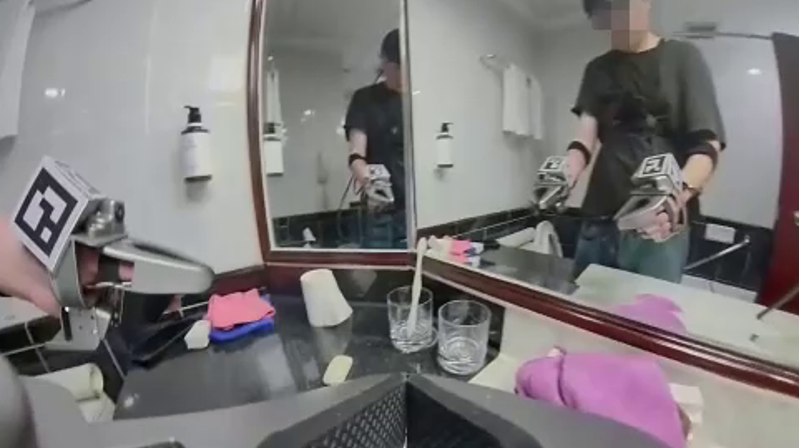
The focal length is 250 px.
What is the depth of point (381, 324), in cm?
50.2
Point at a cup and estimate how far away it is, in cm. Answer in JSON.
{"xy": [460, 336], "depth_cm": 34.5}
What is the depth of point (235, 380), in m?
0.327
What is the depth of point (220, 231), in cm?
51.9
